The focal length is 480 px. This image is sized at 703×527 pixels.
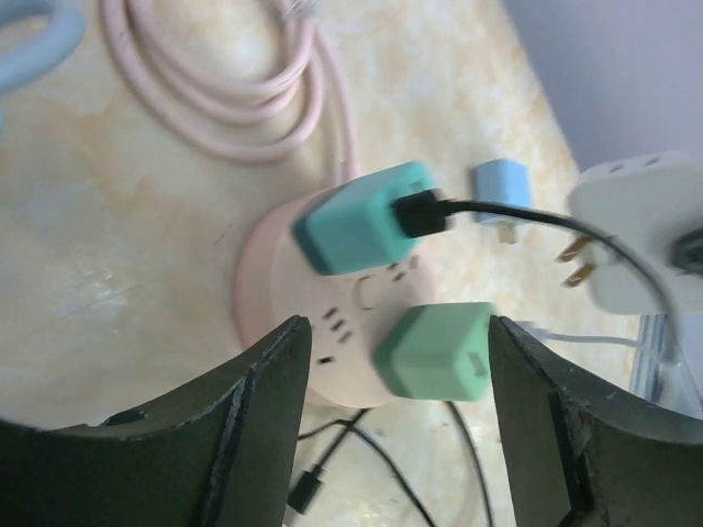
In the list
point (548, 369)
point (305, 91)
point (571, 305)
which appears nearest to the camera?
point (548, 369)

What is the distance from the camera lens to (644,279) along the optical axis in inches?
7.11

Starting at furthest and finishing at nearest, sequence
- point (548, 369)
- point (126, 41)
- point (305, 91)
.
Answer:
point (305, 91)
point (126, 41)
point (548, 369)

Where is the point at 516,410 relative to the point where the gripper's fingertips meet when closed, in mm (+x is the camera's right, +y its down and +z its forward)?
(23, 14, -43)

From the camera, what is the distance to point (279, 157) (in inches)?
9.04

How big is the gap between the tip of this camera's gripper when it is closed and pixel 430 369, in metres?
0.048

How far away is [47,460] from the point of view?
0.044 metres

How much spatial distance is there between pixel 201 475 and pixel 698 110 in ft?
1.875

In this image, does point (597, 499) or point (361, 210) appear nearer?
point (597, 499)

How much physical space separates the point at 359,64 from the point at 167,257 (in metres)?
0.164

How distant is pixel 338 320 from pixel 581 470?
5.48 inches

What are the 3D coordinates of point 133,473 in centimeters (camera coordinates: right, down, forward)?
(-2.3, 2.2, 5.2)

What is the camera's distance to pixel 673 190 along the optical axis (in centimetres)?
15.9

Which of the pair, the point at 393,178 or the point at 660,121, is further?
the point at 660,121

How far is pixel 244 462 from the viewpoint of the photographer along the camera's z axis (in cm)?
8.5

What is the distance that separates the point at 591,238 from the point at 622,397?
12.1 centimetres

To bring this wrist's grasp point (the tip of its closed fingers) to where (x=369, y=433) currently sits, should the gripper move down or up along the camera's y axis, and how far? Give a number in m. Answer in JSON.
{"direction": "down", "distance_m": 0.068}

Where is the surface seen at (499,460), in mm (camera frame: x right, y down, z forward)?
(102, 136, 318)

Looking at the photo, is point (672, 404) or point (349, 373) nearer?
point (349, 373)

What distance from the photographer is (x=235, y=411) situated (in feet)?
0.267

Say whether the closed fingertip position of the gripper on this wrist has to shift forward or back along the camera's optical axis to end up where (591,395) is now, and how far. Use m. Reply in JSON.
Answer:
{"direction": "back", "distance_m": 0.068}

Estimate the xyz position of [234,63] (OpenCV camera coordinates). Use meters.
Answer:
(-0.053, -0.091, 0.221)

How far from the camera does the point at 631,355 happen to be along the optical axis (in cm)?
52.4

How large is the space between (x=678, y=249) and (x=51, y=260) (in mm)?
220

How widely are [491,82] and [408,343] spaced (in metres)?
0.275

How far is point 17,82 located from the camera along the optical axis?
0.115 m

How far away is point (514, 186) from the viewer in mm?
329
